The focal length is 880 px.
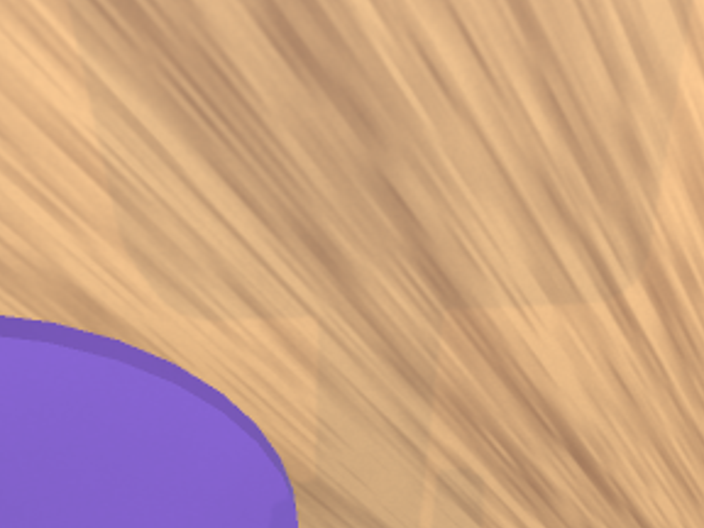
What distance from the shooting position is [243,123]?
0.334ft

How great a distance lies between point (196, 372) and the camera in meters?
0.120

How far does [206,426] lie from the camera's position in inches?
4.75

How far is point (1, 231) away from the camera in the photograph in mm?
105

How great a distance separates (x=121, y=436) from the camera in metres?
0.119

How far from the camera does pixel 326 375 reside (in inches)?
4.89
